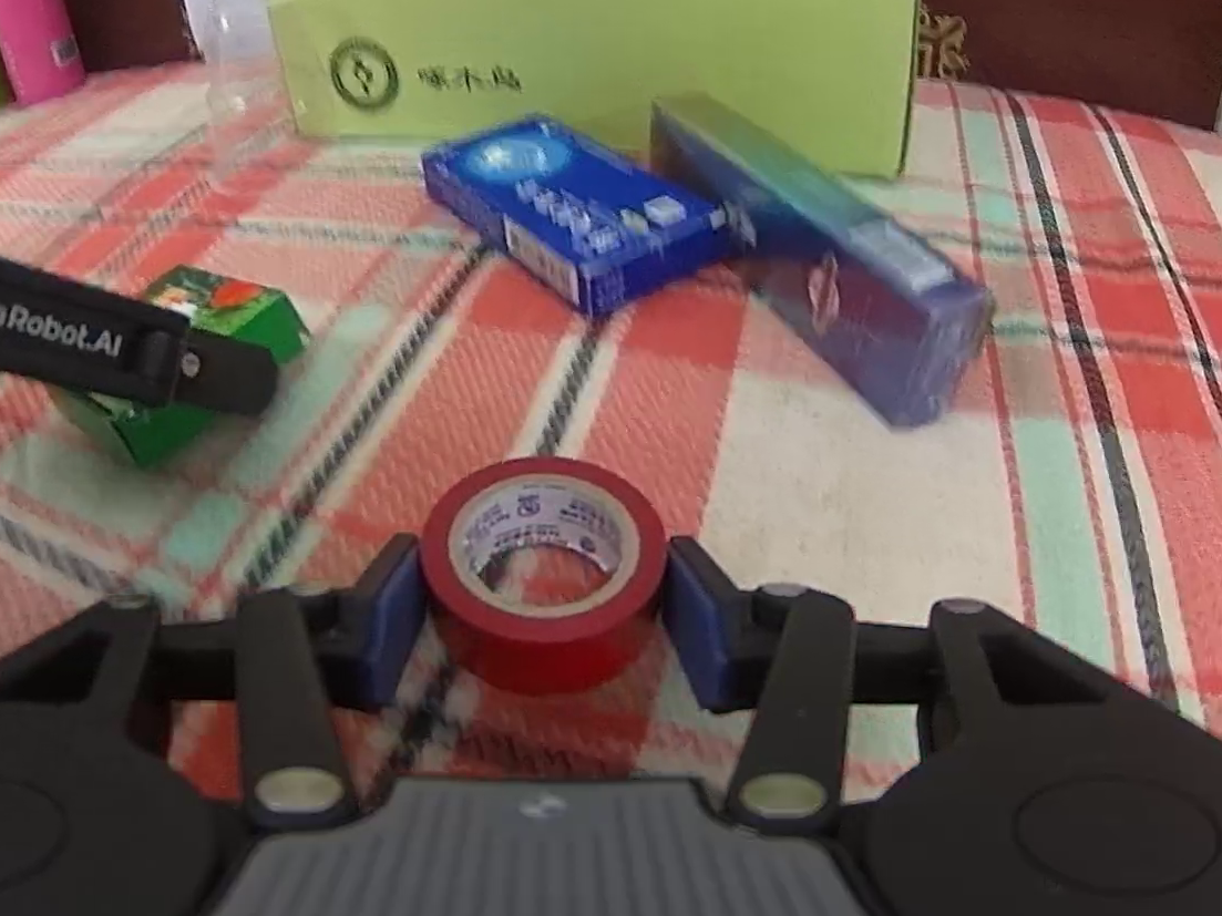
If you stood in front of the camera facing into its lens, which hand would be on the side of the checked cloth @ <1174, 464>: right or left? left
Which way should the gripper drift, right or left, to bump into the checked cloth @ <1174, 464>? right
